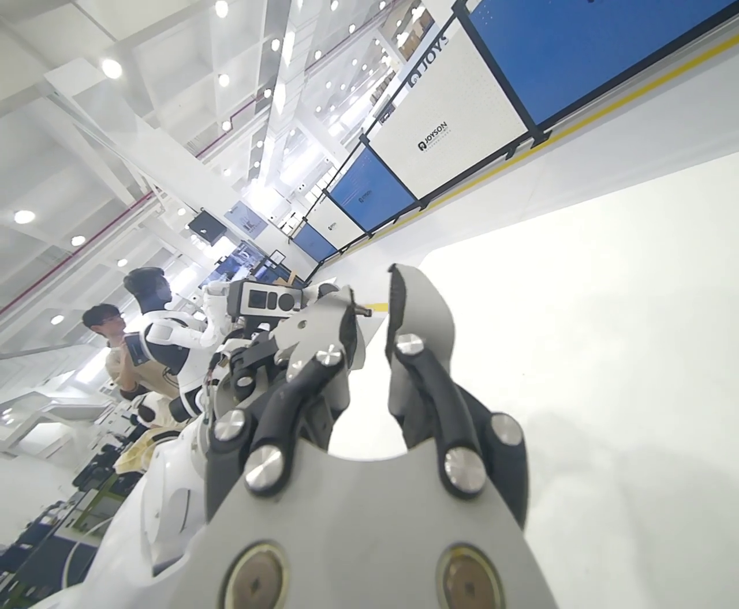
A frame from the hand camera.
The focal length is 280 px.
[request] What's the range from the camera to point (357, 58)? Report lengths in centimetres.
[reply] 612.4 cm
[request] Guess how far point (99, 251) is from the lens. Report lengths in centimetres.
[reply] 562.6 cm
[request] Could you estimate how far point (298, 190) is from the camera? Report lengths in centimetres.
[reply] 623.8 cm
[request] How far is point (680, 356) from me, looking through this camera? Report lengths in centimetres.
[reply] 22.0 cm
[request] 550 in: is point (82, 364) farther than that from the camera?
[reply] No
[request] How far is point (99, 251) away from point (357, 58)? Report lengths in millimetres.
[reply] 7353 mm
